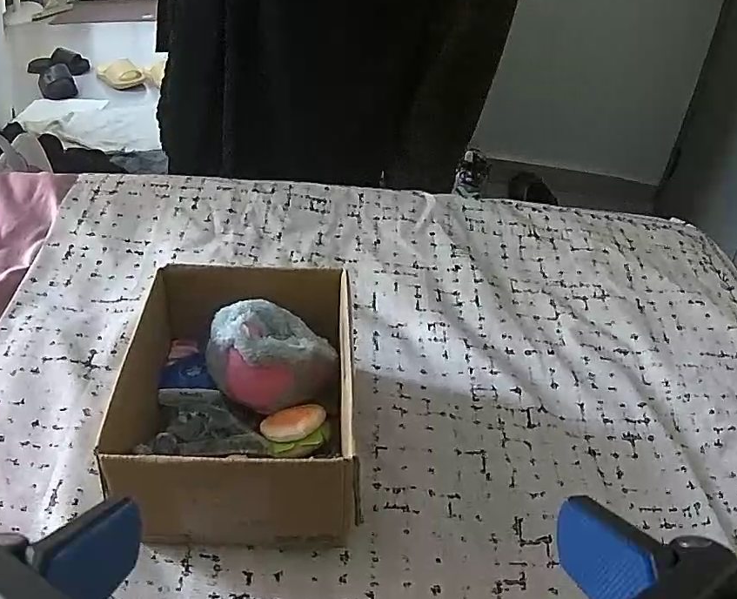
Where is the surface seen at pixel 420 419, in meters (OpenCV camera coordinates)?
(0.044, 0.099, 0.531)

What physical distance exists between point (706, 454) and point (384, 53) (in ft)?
2.43

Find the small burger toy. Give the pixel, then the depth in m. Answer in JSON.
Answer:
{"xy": [296, 429], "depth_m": 0.449}

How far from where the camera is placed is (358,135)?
3.409 feet

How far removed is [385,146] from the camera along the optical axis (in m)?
1.07

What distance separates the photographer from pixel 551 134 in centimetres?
181.1

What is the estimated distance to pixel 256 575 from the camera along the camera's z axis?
403 mm

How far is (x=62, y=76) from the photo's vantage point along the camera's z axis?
201.4cm

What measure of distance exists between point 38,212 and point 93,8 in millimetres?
2891

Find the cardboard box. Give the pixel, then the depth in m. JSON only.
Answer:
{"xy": [228, 410], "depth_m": 0.479}

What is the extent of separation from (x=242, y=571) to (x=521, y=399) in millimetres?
294

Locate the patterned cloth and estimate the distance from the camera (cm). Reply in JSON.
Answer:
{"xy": [534, 377], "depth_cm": 59.9}

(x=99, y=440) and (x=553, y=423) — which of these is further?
(x=553, y=423)

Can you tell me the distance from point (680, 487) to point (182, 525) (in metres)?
0.41

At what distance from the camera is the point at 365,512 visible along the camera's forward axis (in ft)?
1.49

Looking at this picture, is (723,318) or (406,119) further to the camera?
(406,119)

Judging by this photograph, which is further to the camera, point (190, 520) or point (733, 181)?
point (733, 181)

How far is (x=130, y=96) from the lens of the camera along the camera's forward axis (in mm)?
2059

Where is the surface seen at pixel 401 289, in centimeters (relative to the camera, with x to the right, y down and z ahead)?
(3.4, -1.1, 67.5)

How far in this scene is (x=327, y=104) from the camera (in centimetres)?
99.5
